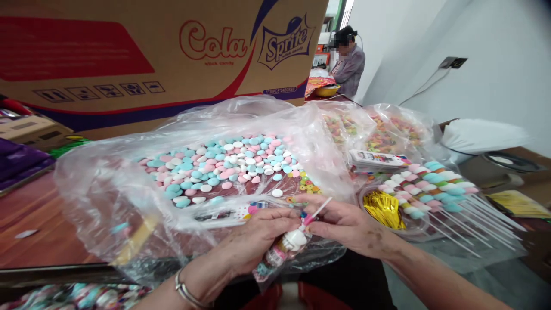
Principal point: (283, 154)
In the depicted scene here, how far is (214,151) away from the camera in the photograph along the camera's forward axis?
35.4cm

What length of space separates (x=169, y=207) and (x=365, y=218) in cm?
32.5

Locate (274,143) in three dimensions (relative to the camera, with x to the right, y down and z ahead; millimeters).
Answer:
(-24, -40, 365)

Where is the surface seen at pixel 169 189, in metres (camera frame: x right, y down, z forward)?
(-0.259, 0.104, 0.305)

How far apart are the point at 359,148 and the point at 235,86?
0.447 m

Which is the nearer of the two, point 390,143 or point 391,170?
point 391,170

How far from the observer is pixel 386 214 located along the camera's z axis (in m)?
0.288

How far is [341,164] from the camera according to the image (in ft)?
0.855

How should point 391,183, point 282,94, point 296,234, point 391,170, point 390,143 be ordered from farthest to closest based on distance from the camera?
point 282,94 → point 390,143 → point 391,170 → point 391,183 → point 296,234

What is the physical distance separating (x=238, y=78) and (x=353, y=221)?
508 mm

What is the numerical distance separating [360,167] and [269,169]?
0.244 m

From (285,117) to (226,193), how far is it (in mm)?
315

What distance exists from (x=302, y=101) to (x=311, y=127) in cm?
34.8

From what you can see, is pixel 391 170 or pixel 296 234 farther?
pixel 391 170

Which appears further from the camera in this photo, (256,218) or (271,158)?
(271,158)

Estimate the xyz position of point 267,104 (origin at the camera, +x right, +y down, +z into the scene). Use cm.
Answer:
(-4.5, -18.4, 37.6)

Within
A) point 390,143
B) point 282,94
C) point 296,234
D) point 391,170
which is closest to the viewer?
point 296,234

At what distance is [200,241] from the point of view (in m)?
0.234

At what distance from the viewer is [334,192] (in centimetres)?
27.5

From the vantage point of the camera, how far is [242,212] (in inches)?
11.52

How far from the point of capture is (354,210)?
17.9 cm

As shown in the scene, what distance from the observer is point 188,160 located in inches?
13.78

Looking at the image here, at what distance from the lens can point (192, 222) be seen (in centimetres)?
25.8
